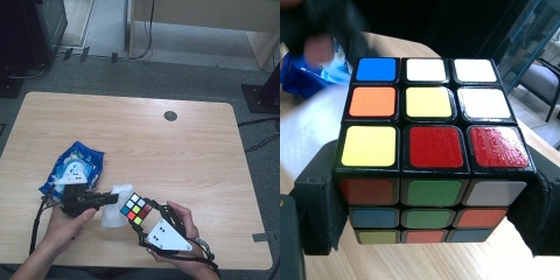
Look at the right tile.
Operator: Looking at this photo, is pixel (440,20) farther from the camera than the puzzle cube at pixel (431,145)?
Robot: Yes.
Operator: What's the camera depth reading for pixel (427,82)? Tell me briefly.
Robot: Maybe 9.4 centimeters.
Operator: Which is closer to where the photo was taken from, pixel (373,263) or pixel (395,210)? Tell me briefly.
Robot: It looks like pixel (395,210) is nearer.
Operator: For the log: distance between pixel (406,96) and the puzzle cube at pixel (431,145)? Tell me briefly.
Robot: ~2.2 centimeters
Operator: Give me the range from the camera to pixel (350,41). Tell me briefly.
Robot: Depth: 13.8 centimeters.
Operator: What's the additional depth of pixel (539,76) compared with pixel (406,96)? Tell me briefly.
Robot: My estimate is 289.4 centimeters.
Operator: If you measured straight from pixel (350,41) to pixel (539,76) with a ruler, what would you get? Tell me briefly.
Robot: About 324.0 centimeters, straight-line.
